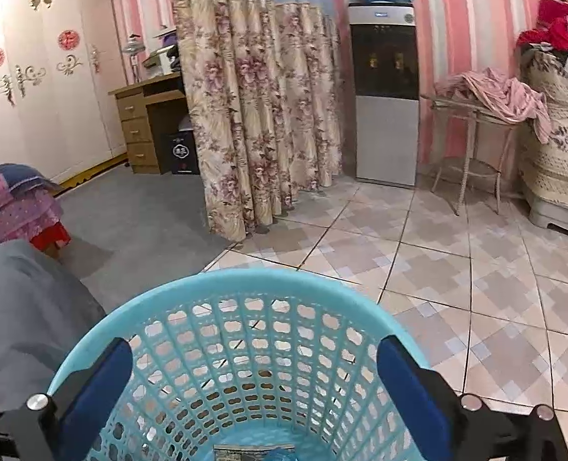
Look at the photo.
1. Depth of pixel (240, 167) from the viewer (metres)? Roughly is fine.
1.1
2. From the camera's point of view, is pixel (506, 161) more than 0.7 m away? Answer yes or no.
Yes
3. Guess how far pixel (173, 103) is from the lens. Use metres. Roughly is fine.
2.1
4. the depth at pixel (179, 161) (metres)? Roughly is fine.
2.1
